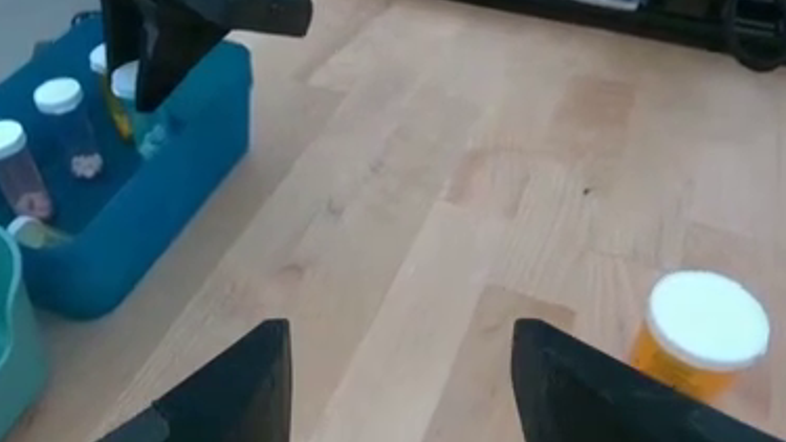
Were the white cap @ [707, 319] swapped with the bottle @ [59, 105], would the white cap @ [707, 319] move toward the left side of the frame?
yes
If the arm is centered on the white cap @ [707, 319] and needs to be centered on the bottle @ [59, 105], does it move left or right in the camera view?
left
